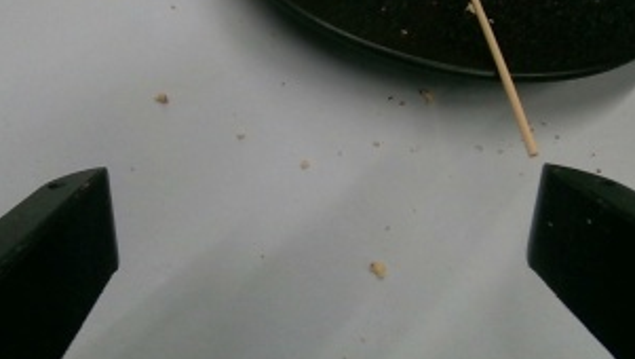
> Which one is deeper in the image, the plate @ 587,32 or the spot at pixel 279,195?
That would be the plate @ 587,32.
